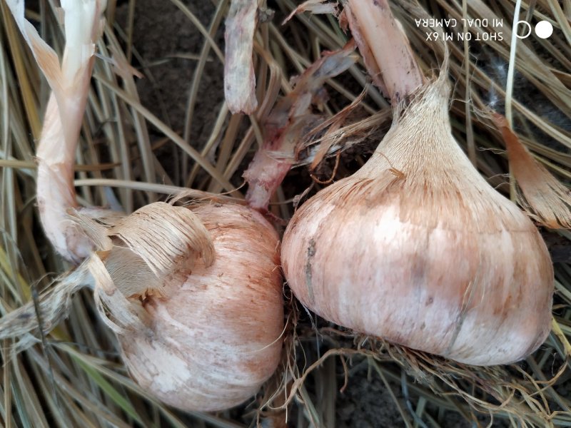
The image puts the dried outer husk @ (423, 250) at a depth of 8.1 cm.
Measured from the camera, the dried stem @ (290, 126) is 10.4 cm away.
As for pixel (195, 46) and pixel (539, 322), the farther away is pixel (195, 46).
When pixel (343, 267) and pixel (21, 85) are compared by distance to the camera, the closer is pixel (343, 267).
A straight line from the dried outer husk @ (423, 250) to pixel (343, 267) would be 1.0 cm long.
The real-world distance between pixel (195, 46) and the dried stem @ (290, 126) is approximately 3.1 cm.
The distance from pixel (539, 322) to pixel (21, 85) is 9.4 cm.
